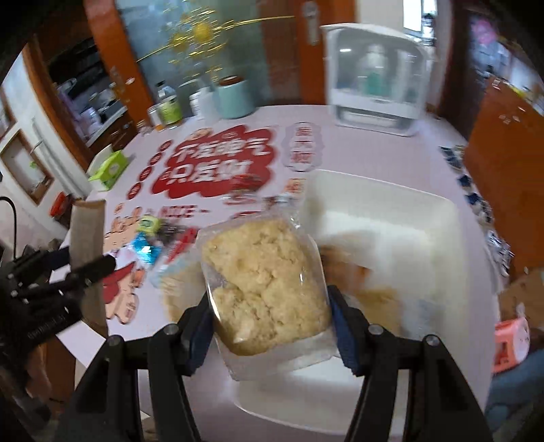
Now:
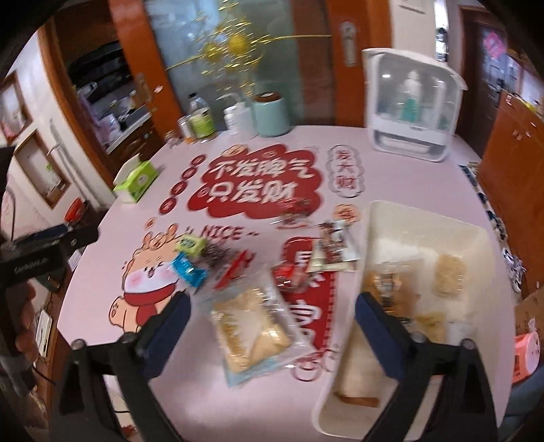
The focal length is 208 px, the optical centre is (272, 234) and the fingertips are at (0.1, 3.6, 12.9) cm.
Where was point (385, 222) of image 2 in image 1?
[330, 193]
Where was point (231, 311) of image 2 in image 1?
[175, 283]
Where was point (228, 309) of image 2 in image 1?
[173, 282]
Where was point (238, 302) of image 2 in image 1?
[182, 275]
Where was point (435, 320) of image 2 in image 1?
[388, 297]
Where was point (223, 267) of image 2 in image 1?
[174, 244]
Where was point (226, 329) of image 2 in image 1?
[170, 301]
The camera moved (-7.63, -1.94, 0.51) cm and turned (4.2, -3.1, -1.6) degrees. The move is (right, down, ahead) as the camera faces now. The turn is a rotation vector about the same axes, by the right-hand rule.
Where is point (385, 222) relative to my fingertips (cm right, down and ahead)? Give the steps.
Same point in image 1: (330, 193)
Lens distortion: too large to triangulate
Estimated depth ~ 30.9 cm
Right of the camera ~ 18.8 cm
Down from the camera ~ -1.9 cm
Offset = (right, down, depth) - fingertips = (18.8, -1.9, 30.9) - (0.1, 3.6, 12.9) = (18.7, -5.5, 18.0) cm
Between the fingers? no
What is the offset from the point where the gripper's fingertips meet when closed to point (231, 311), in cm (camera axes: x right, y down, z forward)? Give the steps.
Same point in image 1: (175, 283)
Lens distortion: too large to triangulate
Estimated depth ~ 28.5 cm
Right of the camera ~ -6.0 cm
Down from the camera ~ 11.3 cm
Offset = (right, down, depth) - fingertips = (-6.0, 11.3, 28.5) - (0.1, 3.6, 12.9) = (-6.1, 7.7, 15.6) cm
Between the fingers? no
